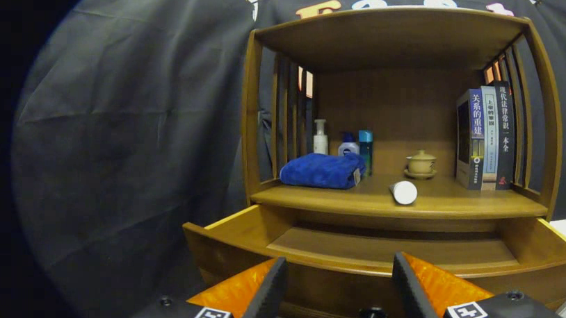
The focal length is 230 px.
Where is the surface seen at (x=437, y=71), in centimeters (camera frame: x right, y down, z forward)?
(44.7, -32.3, 52.7)

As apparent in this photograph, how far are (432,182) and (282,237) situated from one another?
0.39m

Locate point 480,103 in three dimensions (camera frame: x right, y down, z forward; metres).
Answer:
(0.398, -0.146, 0.328)

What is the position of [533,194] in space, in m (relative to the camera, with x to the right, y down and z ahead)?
(0.435, 0.069, 0.211)

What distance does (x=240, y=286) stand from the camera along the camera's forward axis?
107mm

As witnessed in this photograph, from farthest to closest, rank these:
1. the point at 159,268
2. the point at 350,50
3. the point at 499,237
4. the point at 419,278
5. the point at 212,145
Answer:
the point at 212,145 → the point at 159,268 → the point at 350,50 → the point at 499,237 → the point at 419,278

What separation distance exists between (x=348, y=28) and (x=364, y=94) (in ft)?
1.08

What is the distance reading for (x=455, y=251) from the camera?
312mm

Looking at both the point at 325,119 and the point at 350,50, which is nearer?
the point at 350,50

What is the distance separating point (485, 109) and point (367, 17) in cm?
32.6

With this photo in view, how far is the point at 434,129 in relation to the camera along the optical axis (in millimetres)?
557

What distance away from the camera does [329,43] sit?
1.505ft

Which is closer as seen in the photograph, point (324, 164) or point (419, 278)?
point (419, 278)

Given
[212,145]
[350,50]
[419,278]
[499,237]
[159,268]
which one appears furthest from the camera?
[212,145]

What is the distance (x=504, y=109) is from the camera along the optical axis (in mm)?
300

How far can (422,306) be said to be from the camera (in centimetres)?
6.4

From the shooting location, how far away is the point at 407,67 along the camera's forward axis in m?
0.56

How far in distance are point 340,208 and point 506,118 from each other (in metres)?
0.42

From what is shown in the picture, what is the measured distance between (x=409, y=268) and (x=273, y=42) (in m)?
0.53

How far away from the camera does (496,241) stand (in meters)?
0.29

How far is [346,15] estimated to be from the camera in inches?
12.63

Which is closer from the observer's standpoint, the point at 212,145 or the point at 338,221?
the point at 338,221

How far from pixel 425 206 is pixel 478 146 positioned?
0.707ft
